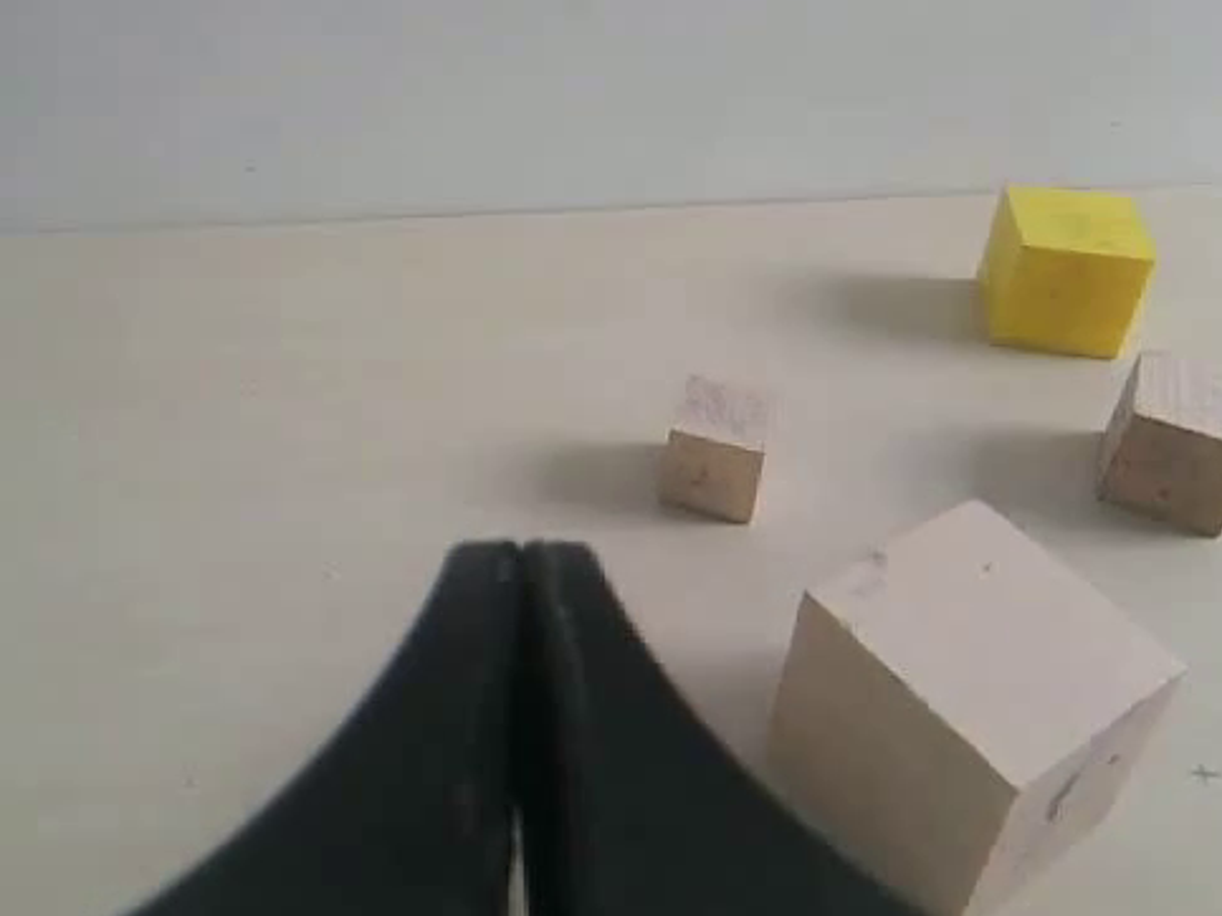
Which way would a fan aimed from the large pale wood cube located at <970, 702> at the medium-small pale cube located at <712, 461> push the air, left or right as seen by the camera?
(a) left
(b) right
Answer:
a
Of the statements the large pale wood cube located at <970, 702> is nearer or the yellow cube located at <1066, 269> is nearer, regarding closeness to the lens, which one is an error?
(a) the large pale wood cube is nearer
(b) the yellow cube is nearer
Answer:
b
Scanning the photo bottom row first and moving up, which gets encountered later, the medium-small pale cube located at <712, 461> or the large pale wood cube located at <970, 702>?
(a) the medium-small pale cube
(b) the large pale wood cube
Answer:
a
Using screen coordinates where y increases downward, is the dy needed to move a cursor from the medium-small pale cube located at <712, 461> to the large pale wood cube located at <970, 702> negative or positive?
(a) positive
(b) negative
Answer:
a
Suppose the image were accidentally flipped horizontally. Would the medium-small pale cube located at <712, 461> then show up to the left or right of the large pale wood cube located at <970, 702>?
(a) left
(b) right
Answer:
b
